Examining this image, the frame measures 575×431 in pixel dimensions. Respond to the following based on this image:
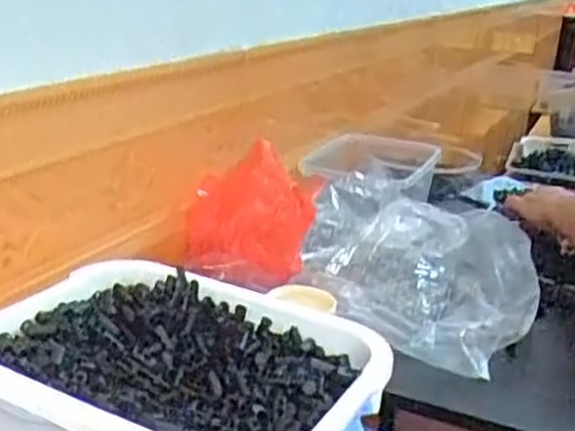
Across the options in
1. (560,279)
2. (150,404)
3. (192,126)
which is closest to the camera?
(150,404)

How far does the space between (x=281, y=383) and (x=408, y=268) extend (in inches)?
16.78

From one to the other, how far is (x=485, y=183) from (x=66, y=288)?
2.792ft

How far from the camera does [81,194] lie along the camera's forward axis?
638 millimetres

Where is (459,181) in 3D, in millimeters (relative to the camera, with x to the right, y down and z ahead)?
(289, -57, 1278)

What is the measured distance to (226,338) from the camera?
0.538m

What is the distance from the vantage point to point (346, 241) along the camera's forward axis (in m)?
0.922

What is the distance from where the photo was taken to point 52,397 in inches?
16.43

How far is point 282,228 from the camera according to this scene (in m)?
0.769

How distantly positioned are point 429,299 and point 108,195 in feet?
1.195

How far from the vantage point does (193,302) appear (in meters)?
0.560

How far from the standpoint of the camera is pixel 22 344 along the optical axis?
48.7 centimetres

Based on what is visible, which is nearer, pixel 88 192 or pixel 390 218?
pixel 88 192

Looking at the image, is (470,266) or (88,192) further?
(470,266)

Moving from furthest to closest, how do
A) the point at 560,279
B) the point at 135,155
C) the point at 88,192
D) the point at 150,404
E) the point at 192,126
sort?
1. the point at 560,279
2. the point at 192,126
3. the point at 135,155
4. the point at 88,192
5. the point at 150,404

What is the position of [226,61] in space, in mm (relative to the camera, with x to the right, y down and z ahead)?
(-66, -165, 806)

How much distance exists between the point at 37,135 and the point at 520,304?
0.530m

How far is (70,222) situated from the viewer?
64.0 cm

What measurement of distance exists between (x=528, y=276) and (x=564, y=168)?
3.703 feet

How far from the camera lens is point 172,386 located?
20.13 inches

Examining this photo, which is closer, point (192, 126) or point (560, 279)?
point (192, 126)

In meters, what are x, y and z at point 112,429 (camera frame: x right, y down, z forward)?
(-0.093, 0.113, 0.393)

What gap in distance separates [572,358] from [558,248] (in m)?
0.163
